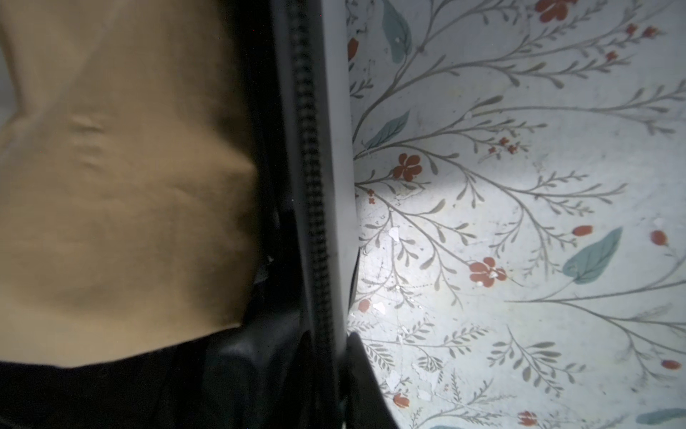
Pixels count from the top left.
I want to know how far the spot at pixel column 370, row 32 is from the camera. Answer in m.
0.127 meters
What's the distance to the spot at pixel column 547, row 91 from the camera position in m?
0.115 meters
How far away from the viewer does the spot at pixel column 577, row 403 sit in m?
0.149 meters
From where this photo was taken, how far away is the spot at pixel column 443, row 284 in m?
0.152 meters
What's the depth to the spot at pixel column 391, row 306 in m?
0.165 meters
Going by depth from the camera, is the spot at pixel column 316, row 396 the nearer one relative to the spot at pixel column 437, row 327? True or false?
true
